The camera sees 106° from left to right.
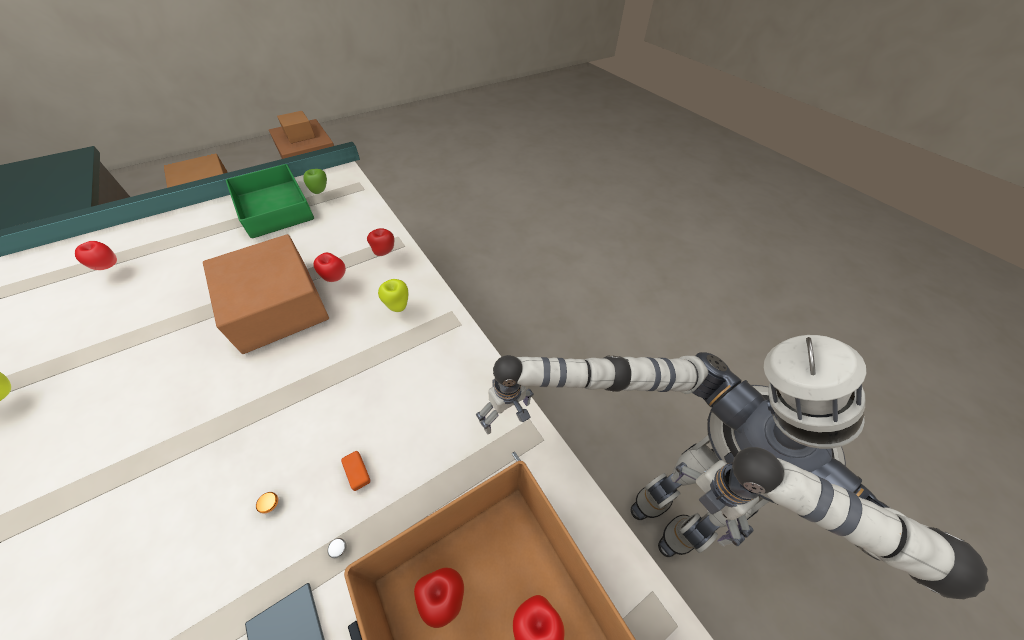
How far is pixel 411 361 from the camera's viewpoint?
1.32m

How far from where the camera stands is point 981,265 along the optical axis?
112.72 inches

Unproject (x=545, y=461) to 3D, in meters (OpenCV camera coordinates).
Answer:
(0.097, 0.409, 1.112)

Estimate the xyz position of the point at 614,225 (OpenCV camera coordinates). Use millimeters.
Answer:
(822, -758, 3084)

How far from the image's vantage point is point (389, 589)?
0.91 meters

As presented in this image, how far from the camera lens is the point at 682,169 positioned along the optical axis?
3647 mm

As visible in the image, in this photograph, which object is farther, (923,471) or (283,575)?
(923,471)

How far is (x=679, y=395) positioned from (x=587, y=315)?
28.36 inches

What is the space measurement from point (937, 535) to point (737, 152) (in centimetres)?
422.2

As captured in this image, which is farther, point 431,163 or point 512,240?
point 431,163

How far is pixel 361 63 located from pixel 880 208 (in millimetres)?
5049

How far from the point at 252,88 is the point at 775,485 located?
4808 mm

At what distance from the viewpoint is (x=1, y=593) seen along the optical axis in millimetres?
896

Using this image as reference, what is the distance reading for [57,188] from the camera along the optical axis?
7.314ft

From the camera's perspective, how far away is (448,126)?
13.494ft

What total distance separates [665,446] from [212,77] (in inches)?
183.61

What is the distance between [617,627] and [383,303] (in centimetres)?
121.2

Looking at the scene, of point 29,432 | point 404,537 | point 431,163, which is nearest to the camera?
point 404,537

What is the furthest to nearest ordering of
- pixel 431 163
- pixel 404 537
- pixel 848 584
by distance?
pixel 431 163 → pixel 848 584 → pixel 404 537

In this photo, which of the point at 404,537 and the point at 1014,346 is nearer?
the point at 404,537

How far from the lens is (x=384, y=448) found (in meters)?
1.13

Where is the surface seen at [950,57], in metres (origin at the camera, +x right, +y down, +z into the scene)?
(4.109, -2.460, 3.603)

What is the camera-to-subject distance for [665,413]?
2.06 m
